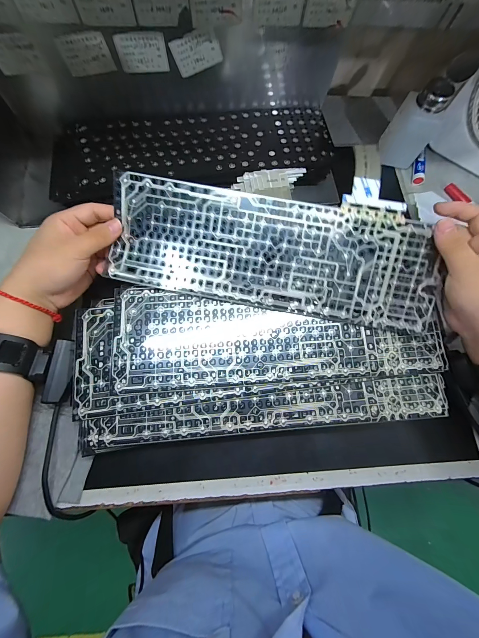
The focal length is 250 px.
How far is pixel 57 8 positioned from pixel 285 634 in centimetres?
60.6

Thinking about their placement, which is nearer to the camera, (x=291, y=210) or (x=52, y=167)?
(x=291, y=210)

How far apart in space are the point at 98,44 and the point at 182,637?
59.4cm

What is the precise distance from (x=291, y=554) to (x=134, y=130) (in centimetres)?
57.7

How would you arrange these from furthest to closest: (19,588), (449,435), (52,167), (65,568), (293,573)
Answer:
(65,568)
(19,588)
(52,167)
(449,435)
(293,573)

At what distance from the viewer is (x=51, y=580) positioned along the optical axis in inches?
18.65

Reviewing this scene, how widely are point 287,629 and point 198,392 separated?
7.07 inches

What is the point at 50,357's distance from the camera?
0.27 metres

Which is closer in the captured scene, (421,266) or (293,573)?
(293,573)

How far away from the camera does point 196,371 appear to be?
273 mm

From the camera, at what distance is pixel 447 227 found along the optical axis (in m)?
0.25

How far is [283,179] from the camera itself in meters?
0.36

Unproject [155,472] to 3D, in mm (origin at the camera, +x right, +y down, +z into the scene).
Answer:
(-93, 169, 276)

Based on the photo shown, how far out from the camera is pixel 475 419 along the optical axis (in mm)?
305

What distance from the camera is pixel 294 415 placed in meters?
0.27

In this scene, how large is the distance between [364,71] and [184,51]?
354 millimetres

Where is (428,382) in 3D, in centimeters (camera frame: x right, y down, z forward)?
(21.3, 7.2, 28.2)

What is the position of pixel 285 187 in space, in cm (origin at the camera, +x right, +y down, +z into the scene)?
(6.5, -18.7, 35.7)

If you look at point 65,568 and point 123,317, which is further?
point 65,568

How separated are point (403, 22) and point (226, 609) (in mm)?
784

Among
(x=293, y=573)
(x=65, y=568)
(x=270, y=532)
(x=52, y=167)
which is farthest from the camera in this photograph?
(x=65, y=568)

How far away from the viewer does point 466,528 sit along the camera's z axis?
96.8 centimetres

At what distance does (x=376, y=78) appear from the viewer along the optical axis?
0.48 meters
